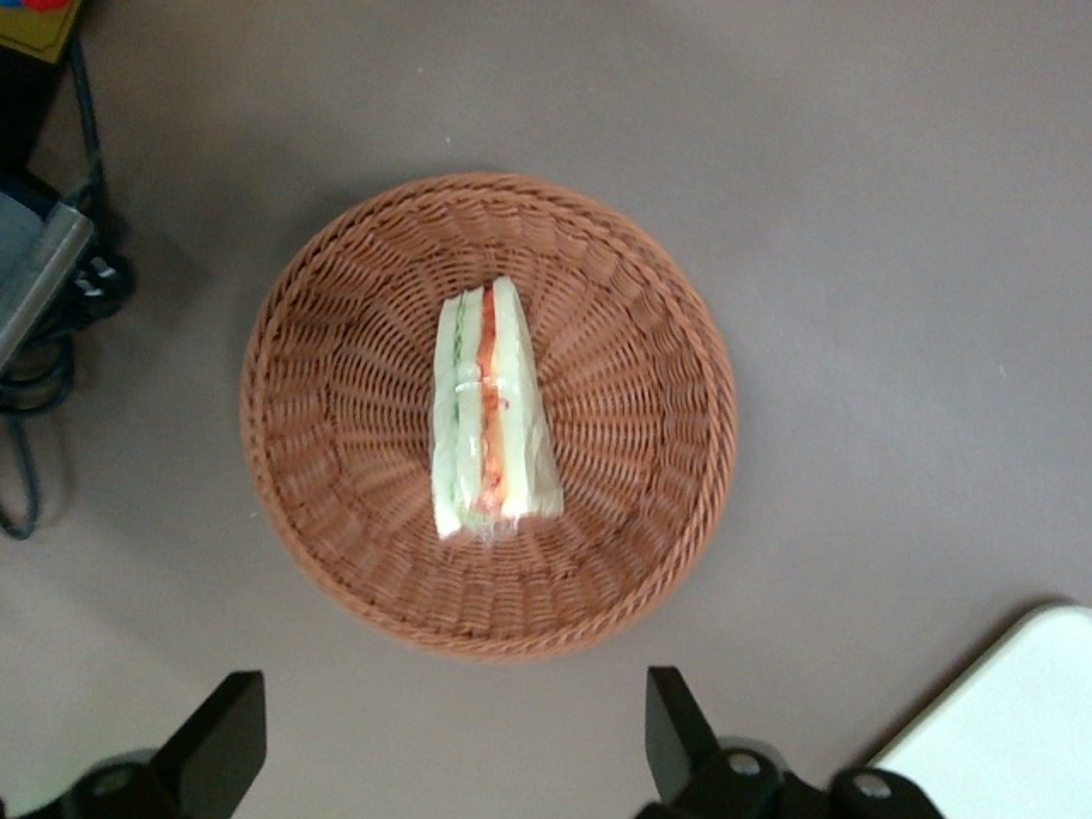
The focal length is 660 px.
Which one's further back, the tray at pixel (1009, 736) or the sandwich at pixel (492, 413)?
The tray is further away.

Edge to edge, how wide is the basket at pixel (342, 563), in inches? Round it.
roughly 11 inches

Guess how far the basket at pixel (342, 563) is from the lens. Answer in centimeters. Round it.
Somewhere near 42 centimeters.

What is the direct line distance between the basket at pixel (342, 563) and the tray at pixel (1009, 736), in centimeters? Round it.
It comes to 47 centimeters.

